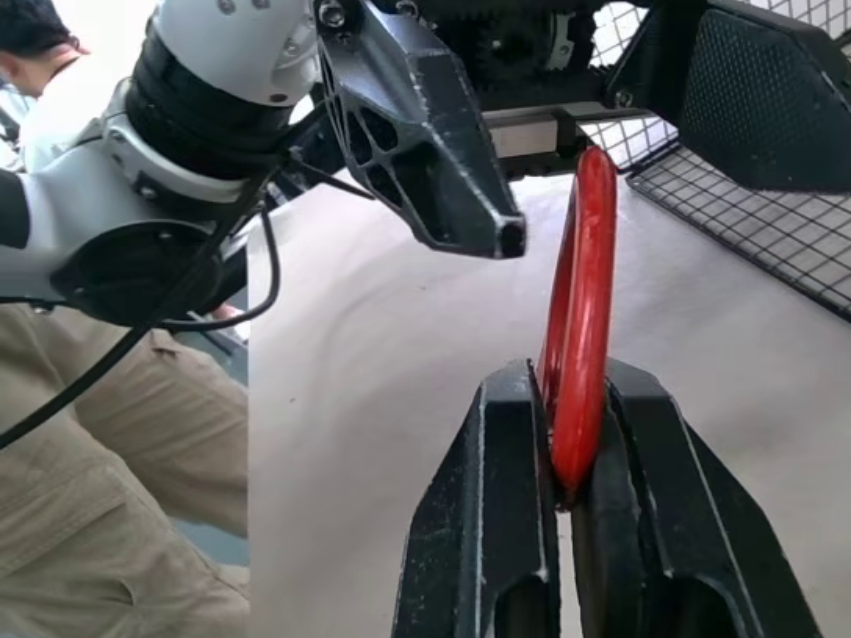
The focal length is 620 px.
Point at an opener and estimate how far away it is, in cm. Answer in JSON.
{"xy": [579, 305], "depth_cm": 6.6}
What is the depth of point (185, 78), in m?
0.211
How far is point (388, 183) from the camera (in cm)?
10.8
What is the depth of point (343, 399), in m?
0.324
